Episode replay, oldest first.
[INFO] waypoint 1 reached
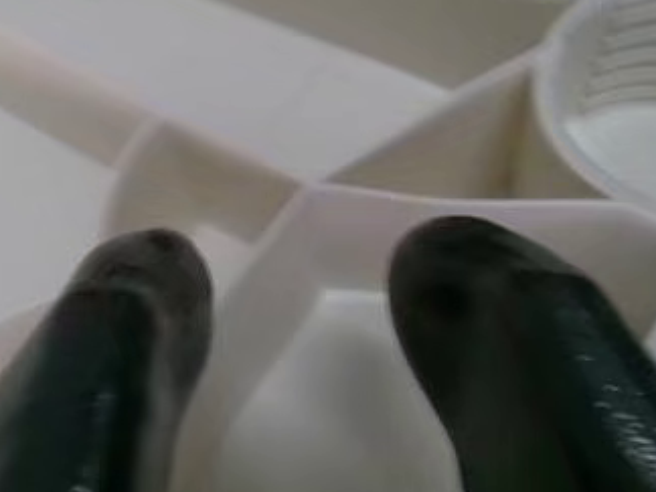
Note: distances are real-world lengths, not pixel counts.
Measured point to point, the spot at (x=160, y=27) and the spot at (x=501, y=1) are 7.9 cm apart.
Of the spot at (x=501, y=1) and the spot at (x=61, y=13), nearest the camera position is the spot at (x=501, y=1).
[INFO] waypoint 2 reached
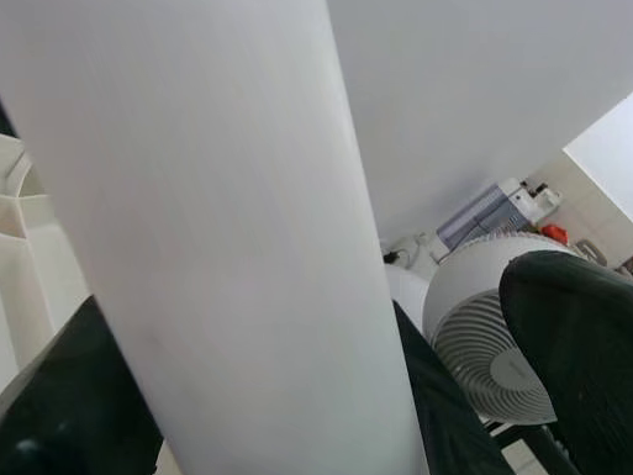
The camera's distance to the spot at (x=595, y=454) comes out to 7.1 cm.
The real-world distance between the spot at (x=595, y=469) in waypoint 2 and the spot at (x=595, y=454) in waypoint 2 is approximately 0.2 cm.
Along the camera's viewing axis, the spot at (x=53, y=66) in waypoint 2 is 5.3 cm out.
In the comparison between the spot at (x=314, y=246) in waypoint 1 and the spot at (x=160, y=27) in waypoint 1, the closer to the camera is the spot at (x=314, y=246) in waypoint 1.
